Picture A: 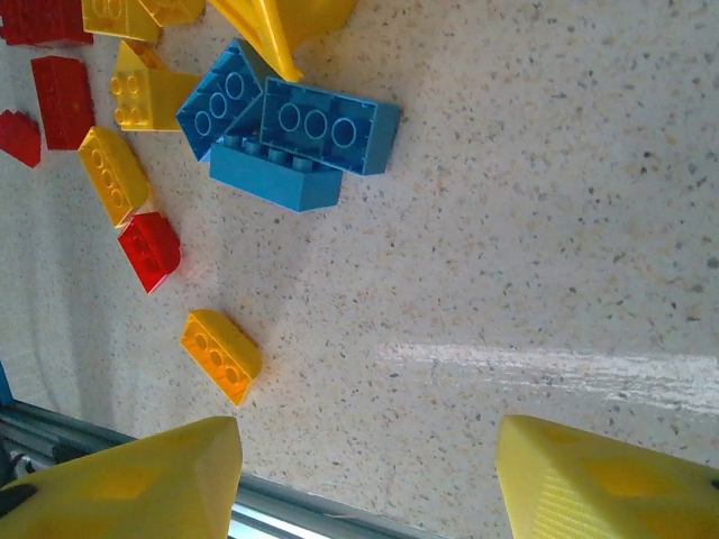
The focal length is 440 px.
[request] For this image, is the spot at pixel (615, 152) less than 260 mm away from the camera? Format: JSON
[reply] {"estimate": true}
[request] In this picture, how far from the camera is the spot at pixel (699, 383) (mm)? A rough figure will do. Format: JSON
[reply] {"estimate_mm": 164}
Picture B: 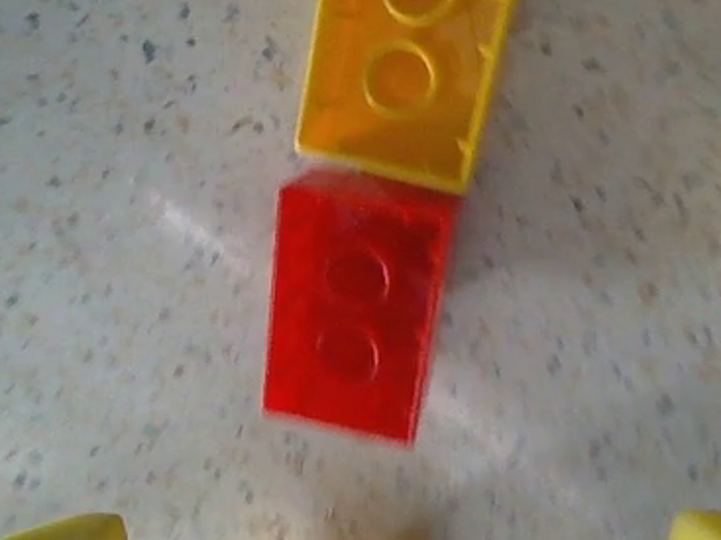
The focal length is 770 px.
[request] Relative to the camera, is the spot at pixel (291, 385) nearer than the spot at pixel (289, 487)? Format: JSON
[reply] {"estimate": true}
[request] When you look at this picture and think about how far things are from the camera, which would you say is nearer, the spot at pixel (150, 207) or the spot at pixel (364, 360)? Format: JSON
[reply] {"estimate": "spot at pixel (364, 360)"}
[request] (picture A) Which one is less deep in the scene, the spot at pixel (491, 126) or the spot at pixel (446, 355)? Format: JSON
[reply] {"estimate": "spot at pixel (491, 126)"}
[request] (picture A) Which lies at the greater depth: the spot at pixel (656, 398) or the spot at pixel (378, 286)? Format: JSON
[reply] {"estimate": "spot at pixel (378, 286)"}
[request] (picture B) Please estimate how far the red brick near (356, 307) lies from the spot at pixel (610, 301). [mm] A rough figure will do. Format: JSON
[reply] {"estimate_mm": 52}
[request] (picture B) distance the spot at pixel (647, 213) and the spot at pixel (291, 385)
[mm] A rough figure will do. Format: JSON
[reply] {"estimate_mm": 77}
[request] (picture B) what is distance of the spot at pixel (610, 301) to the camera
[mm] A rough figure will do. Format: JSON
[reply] {"estimate_mm": 155}
